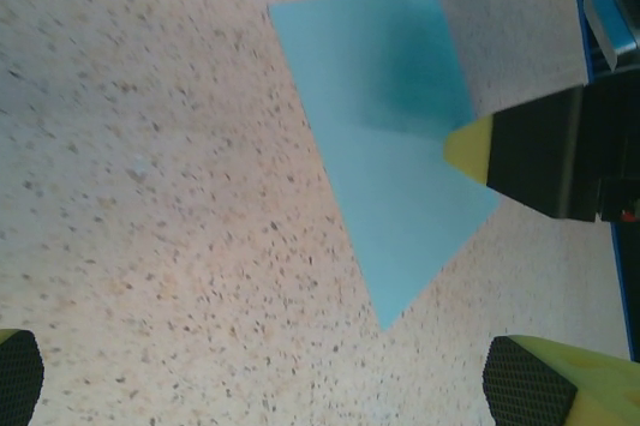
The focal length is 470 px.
left/right distance from the fingertips to the blue paper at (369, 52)
Measure in centimetres. Answer in JSON. Positive means right.
Answer:
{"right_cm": 6.5}
Forward gap along the gripper's axis between gripper tips and the blue paper, in centimetres? Answer in JSON.
Answer:
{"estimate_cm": 23.0}
How much up-down offset separates the blue paper from the TCP's approach line in the tool frame, in centimetres? Answer in JSON. Count down as positive.
Answer:
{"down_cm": -1.3}
